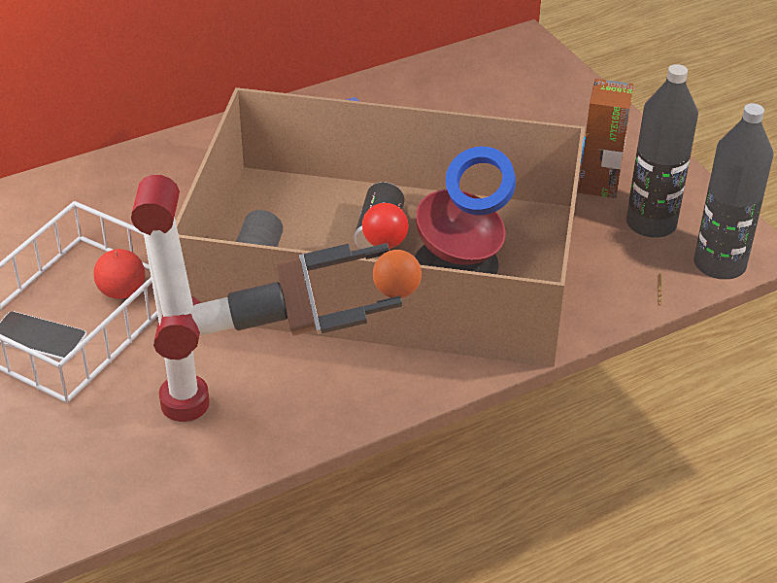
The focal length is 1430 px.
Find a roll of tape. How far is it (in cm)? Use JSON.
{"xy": [473, 159], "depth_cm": 239.0}
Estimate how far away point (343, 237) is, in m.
2.432
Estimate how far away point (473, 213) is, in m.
2.368
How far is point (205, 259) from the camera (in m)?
2.194
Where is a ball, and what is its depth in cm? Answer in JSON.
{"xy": [396, 273], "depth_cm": 192.5}
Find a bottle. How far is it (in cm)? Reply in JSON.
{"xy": [734, 197], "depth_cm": 225.3}
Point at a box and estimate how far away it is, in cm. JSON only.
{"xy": [605, 137], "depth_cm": 244.0}
